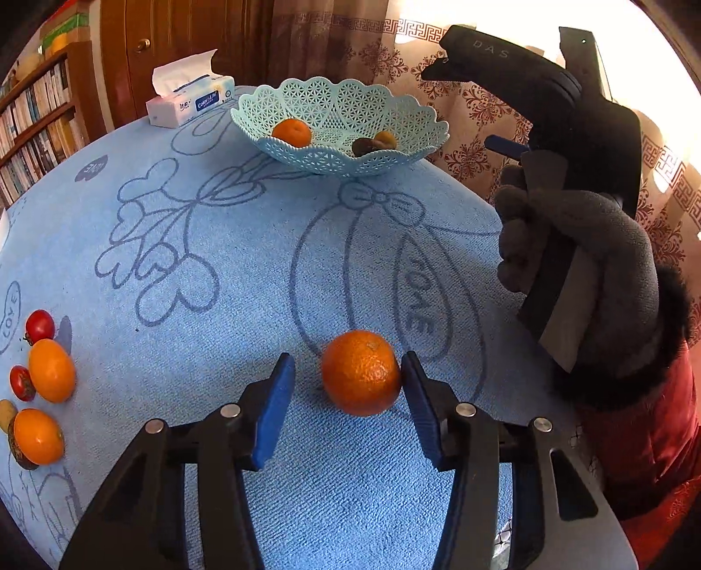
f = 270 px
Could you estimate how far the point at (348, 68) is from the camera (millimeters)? 714 millimeters.
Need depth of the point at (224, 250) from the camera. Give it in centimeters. 17 centimeters.
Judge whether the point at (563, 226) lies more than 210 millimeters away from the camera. Nope.
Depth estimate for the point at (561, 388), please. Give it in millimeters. 135 millimeters.
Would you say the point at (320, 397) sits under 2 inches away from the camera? Nope.
